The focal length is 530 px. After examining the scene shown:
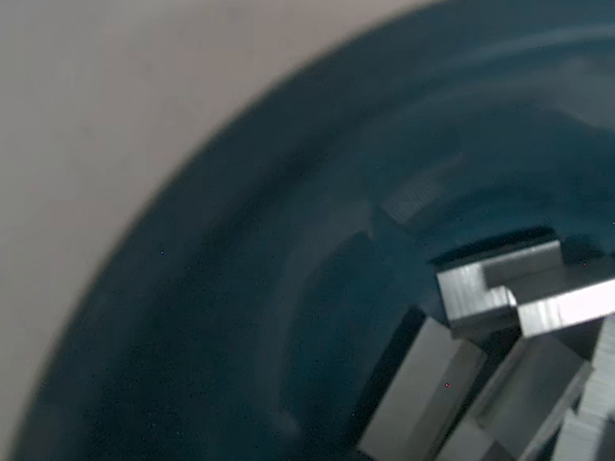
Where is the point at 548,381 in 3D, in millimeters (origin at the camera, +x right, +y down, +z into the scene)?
(43, 26, 89)

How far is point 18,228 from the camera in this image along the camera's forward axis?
0.129m

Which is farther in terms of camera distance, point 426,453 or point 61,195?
point 61,195

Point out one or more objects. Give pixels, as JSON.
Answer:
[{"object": "blue tray", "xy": [157, 423]}]

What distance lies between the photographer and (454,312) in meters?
0.093

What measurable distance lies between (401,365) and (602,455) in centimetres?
4.0

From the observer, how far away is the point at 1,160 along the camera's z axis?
132mm

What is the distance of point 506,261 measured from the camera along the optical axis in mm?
89

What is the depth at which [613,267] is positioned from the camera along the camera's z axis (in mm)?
81

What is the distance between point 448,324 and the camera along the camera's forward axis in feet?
0.310

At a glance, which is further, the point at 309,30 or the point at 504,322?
the point at 309,30

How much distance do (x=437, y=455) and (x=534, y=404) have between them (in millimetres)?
20

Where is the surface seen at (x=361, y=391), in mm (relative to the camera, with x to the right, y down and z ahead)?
(10, 27, 97)

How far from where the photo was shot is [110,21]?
0.416 ft

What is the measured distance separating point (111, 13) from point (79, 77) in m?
0.014

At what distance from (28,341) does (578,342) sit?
0.361 feet

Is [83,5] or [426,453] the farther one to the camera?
[83,5]

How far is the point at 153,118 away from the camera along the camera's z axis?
0.401ft
